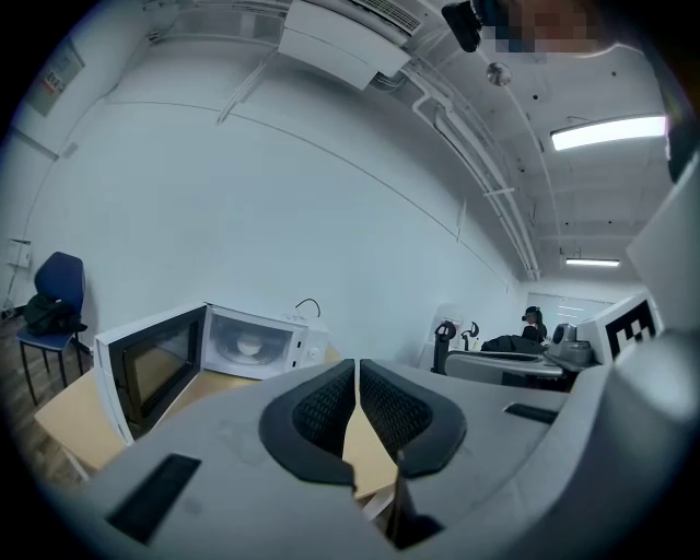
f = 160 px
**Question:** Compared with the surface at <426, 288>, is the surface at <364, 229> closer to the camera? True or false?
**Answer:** True

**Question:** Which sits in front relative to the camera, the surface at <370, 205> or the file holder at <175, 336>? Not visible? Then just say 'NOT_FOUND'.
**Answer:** NOT_FOUND

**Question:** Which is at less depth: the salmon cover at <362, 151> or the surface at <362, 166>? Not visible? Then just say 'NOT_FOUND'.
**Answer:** NOT_FOUND

